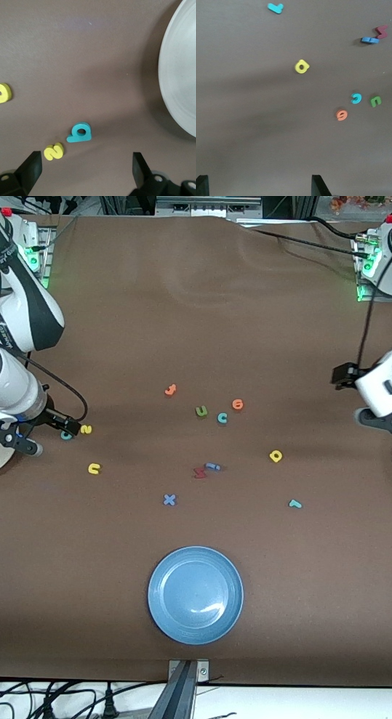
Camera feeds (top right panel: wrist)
**Question:** fingertips to the orange round foam letter at (342,114), forward component along the gripper's pointing direction only? Tell me briefly.
**Answer:** Around 26.7cm forward.

**Question:** Which way is the orange round foam letter at (342,114) from the gripper, left or right? Tell me briefly.
**Answer:** right

**Question:** Please tell me how far I should go up or down in the gripper's own frame to center on the orange round foam letter at (342,114). Tell me briefly.
**Answer:** The orange round foam letter at (342,114) is 3.3cm up.

